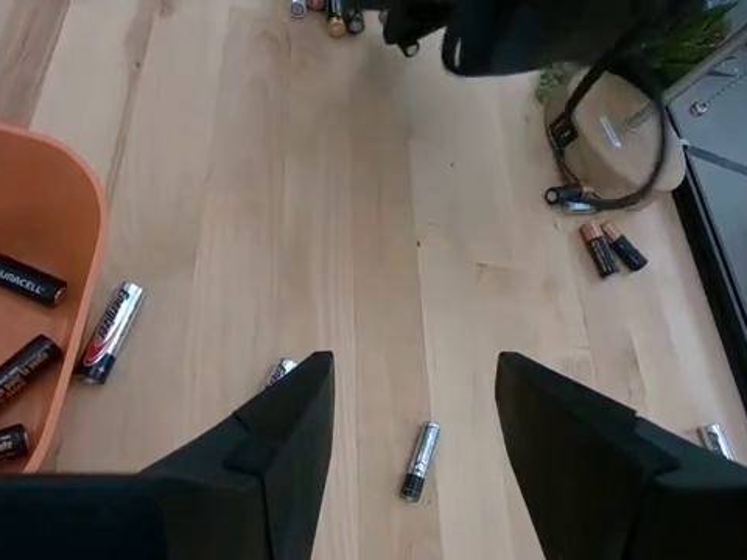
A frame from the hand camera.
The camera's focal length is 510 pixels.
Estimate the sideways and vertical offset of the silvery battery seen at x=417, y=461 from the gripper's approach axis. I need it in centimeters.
right by 1.5 cm; down by 13.1 cm
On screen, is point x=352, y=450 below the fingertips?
yes
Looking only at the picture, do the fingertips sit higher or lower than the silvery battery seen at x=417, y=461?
higher
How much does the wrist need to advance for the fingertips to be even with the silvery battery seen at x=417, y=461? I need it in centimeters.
12.6 cm
